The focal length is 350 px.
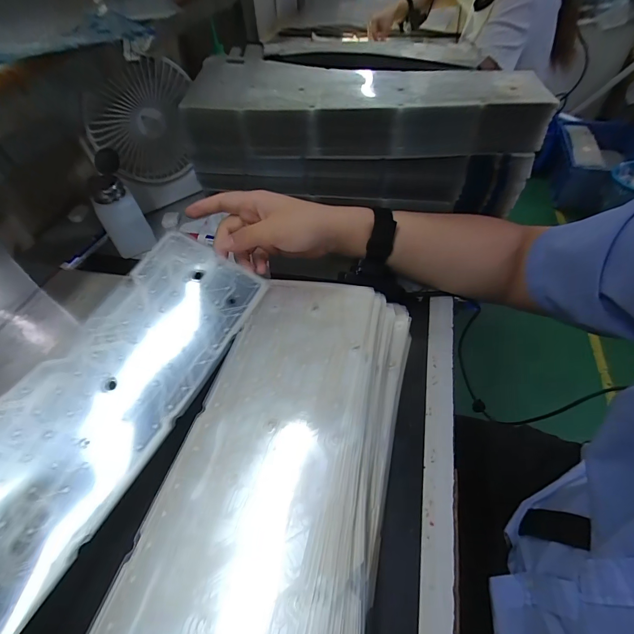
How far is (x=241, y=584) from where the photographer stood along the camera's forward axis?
216mm

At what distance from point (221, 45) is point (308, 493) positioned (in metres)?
0.890

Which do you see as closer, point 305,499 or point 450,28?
point 305,499

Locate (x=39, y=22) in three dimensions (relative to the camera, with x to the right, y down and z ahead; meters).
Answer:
(-0.423, -0.449, 0.526)

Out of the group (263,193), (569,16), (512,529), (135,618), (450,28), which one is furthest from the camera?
(450,28)

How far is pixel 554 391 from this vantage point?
604 mm

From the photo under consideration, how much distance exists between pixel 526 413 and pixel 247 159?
61.9 cm

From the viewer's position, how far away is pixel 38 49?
0.837 ft

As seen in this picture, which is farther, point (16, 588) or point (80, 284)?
point (80, 284)

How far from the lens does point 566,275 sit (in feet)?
1.058

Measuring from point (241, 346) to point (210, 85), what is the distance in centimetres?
35.4

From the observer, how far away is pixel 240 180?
0.496 meters

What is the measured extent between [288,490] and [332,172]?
38.5cm

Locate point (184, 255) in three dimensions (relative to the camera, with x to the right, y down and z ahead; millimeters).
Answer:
(-137, -64, 357)

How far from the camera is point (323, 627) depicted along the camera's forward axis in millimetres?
204

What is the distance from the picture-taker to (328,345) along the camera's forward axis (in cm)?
32.9

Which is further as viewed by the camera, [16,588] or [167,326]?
[167,326]

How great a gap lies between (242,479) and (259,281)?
7.57 inches

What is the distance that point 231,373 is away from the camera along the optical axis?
1.038 ft

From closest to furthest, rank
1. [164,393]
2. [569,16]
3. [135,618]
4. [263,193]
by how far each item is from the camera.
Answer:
[135,618] < [164,393] < [263,193] < [569,16]

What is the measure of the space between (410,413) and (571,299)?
0.180 m

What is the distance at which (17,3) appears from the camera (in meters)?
0.499

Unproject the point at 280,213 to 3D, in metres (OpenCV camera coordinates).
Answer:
(-0.037, -0.105, 0.348)
